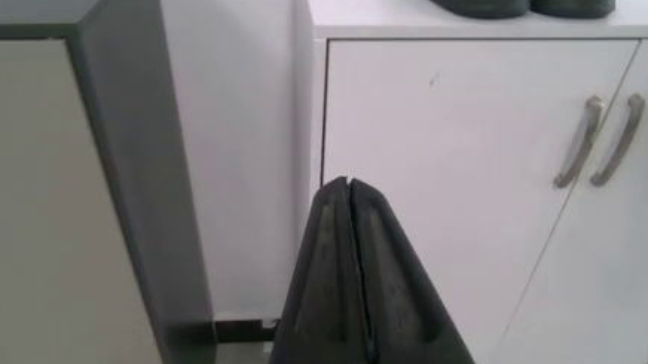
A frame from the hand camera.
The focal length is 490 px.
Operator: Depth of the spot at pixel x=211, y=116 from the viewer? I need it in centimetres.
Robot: 73.3 centimetres
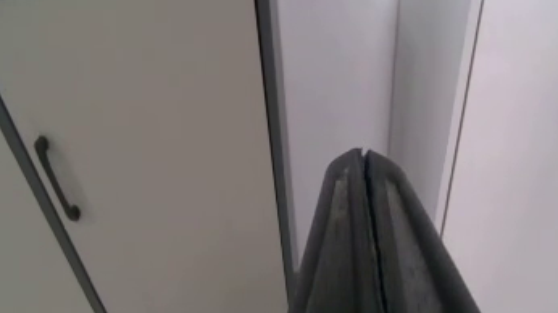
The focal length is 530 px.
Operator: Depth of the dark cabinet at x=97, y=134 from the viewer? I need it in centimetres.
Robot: 51.1 centimetres
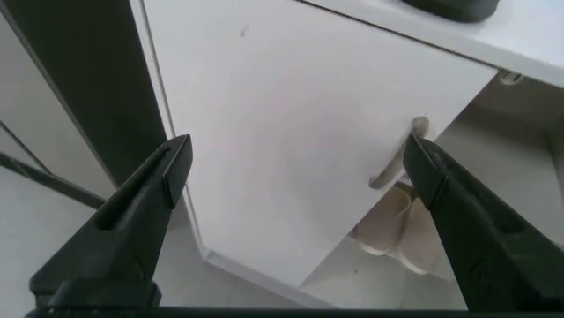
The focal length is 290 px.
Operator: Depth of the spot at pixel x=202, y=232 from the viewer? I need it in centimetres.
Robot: 71.8 centimetres
